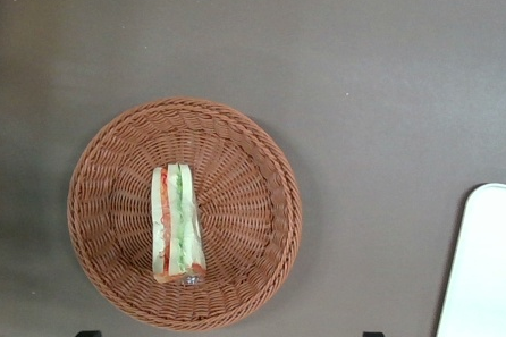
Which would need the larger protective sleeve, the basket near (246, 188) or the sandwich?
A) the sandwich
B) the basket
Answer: B
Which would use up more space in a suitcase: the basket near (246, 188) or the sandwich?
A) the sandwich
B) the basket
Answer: B
